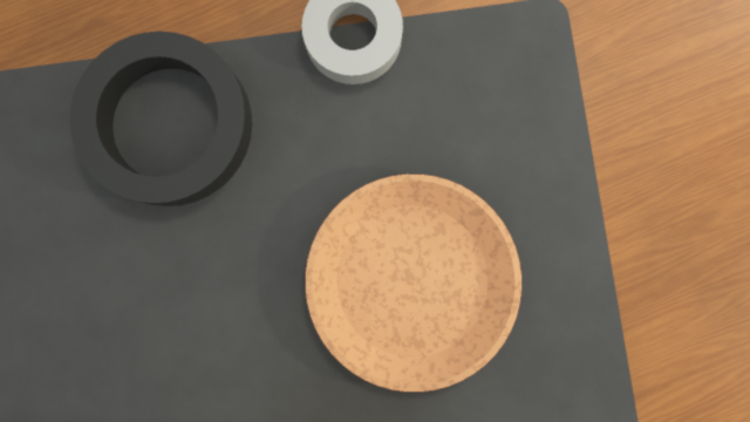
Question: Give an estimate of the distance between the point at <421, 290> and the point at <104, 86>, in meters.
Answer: 0.237

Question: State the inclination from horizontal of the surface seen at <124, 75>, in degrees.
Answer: 89

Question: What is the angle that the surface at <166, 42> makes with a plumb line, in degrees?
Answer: 90

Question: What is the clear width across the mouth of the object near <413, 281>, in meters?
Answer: 0.127

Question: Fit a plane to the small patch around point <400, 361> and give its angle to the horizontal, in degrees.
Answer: 34

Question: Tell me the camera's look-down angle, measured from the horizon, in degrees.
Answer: 85

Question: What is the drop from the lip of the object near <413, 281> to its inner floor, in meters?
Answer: 0.011

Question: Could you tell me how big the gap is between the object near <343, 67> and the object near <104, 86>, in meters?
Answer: 0.049

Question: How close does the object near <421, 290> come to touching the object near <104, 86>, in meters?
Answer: 0.068

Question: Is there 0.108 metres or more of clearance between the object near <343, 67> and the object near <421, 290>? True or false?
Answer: False.

